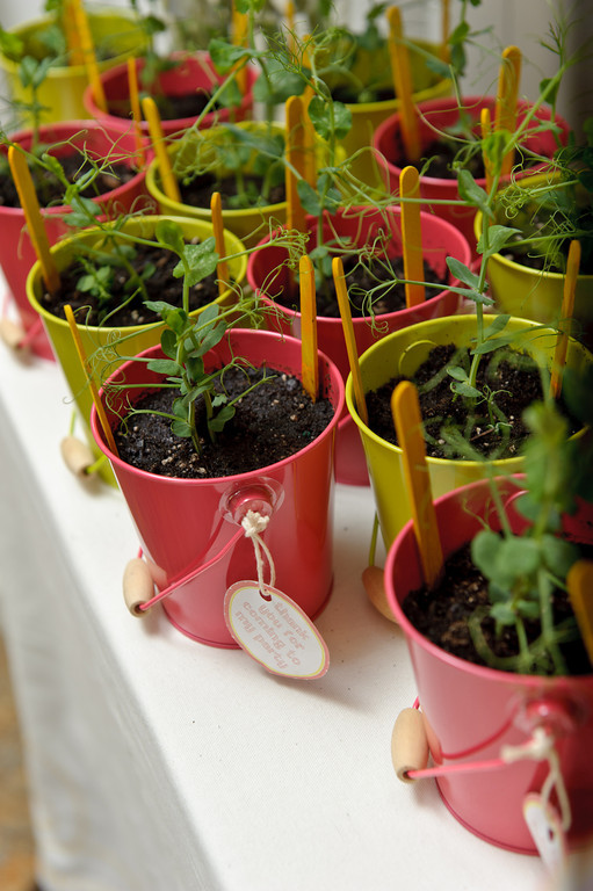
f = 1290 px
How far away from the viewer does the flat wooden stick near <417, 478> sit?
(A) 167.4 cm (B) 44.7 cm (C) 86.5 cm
(B)

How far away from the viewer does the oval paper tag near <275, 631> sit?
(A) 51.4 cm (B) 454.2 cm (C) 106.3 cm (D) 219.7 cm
(A)

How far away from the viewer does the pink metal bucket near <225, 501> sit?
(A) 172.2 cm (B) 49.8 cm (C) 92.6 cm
(B)

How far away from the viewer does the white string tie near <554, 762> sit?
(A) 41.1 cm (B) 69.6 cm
(A)

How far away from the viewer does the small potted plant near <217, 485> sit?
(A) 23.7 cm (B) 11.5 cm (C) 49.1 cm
(C)

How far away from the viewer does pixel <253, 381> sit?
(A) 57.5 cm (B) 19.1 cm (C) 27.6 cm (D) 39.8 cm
(A)

